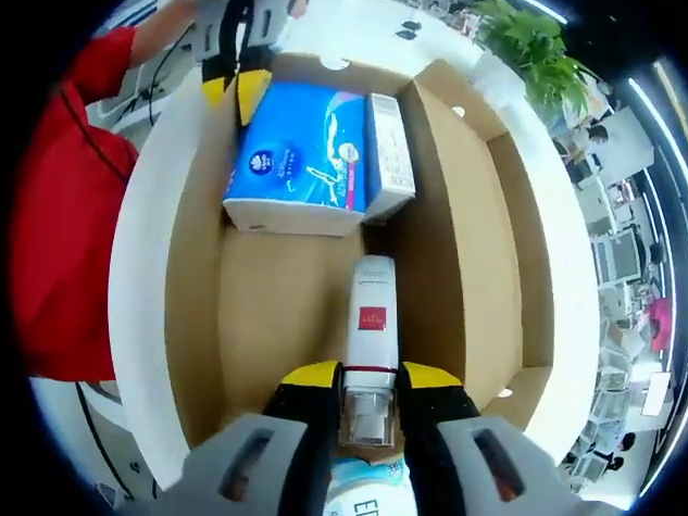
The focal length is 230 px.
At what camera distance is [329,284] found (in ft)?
0.626

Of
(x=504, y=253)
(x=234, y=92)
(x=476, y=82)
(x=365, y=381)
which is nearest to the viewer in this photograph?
(x=365, y=381)

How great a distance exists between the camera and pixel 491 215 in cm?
17.7

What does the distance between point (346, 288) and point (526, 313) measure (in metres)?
0.200

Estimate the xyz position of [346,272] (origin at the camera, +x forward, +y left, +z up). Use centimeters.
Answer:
(19.7, -0.2, -1.2)

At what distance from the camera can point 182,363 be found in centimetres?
8.7

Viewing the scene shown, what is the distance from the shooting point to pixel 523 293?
19.4 cm

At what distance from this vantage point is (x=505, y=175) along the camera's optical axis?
222 mm

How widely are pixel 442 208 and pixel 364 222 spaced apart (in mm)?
83

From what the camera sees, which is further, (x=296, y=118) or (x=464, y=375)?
(x=296, y=118)

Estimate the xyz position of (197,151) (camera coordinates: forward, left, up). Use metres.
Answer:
(0.100, 0.084, 0.060)

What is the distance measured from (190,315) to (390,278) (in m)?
0.123

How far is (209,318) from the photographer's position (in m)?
0.139

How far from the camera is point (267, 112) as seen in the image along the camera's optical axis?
152 millimetres

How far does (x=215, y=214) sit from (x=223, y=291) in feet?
0.200

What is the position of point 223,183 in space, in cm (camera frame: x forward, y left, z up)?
(15.4, 9.5, 5.8)

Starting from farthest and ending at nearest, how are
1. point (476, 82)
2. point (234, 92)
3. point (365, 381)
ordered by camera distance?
point (476, 82)
point (234, 92)
point (365, 381)

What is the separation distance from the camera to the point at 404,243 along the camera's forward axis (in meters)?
0.176

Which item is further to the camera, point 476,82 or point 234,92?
point 476,82

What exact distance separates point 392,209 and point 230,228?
13.7 cm

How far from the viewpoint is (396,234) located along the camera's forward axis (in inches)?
7.40

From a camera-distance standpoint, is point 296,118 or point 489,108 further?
point 489,108

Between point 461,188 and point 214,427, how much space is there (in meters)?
0.243
